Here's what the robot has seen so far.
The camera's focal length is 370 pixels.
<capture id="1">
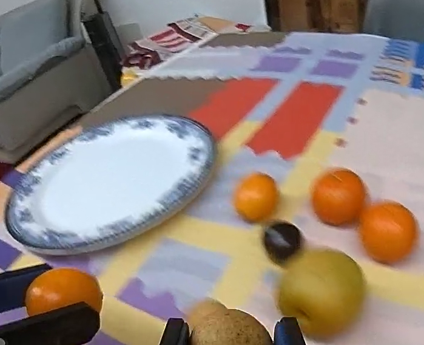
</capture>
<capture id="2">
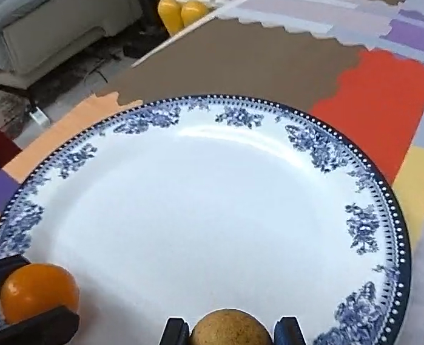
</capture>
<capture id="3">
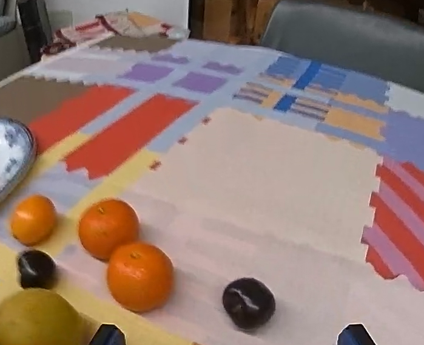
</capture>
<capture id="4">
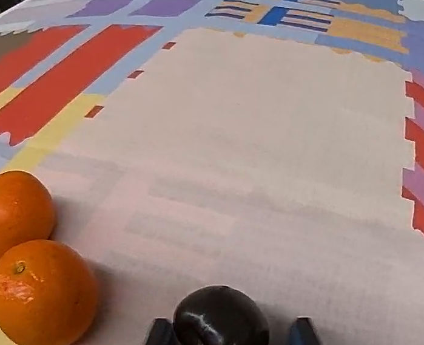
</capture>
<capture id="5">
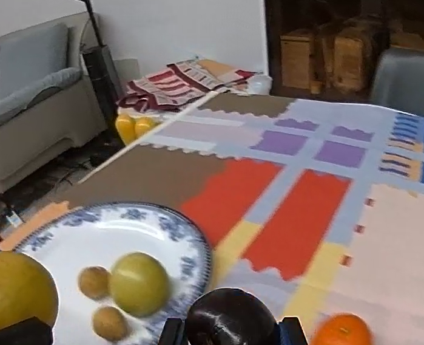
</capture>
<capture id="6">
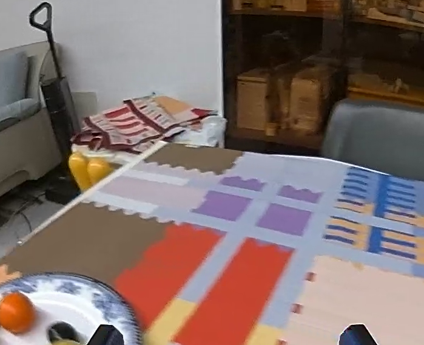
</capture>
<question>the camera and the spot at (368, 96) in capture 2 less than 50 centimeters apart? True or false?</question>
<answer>true</answer>
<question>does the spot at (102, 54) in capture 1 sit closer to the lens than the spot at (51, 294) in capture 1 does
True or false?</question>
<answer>false</answer>
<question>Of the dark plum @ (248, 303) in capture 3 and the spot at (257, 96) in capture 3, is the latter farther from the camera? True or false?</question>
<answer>true</answer>
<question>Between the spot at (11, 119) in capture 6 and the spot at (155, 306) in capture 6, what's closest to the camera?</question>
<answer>the spot at (155, 306) in capture 6</answer>
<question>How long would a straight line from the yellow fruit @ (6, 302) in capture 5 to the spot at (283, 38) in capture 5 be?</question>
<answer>135.4 centimeters</answer>
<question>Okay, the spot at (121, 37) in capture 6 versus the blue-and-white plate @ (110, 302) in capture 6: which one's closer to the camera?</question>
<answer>the blue-and-white plate @ (110, 302) in capture 6</answer>
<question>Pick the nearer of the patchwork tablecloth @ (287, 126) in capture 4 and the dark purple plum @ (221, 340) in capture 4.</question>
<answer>the dark purple plum</answer>
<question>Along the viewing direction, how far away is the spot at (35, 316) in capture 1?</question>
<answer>12.9 centimeters</answer>
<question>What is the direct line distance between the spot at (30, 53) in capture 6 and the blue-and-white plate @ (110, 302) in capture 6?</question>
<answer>210.8 centimeters</answer>
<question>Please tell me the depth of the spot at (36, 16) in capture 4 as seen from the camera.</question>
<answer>42.3 centimeters</answer>
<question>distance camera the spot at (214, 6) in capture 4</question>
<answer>36.6 centimeters</answer>
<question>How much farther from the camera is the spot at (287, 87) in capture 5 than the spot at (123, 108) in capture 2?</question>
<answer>113.1 centimeters</answer>
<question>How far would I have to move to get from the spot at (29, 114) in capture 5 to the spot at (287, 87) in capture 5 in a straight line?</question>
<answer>127.9 centimeters</answer>
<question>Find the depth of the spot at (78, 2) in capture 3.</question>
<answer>181.0 centimeters</answer>
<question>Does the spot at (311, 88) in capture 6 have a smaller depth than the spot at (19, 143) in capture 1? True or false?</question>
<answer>true</answer>
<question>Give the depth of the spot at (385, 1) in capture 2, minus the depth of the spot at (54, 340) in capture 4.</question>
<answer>29.9 centimeters</answer>
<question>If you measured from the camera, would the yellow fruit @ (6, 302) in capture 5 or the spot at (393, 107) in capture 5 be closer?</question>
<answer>the yellow fruit @ (6, 302) in capture 5</answer>
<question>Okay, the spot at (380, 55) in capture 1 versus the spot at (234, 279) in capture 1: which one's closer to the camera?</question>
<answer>the spot at (234, 279) in capture 1</answer>
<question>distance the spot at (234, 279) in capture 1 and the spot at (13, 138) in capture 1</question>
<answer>189.1 centimeters</answer>
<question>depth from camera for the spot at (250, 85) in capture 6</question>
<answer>135.4 centimeters</answer>
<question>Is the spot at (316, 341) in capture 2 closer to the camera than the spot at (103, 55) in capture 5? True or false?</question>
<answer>true</answer>
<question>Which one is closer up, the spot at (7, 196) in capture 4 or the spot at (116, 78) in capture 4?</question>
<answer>the spot at (7, 196) in capture 4</answer>
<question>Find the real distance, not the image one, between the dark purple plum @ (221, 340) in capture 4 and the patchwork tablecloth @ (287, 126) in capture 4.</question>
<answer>13.6 centimeters</answer>
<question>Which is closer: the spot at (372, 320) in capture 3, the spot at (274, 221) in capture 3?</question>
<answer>the spot at (372, 320) in capture 3</answer>
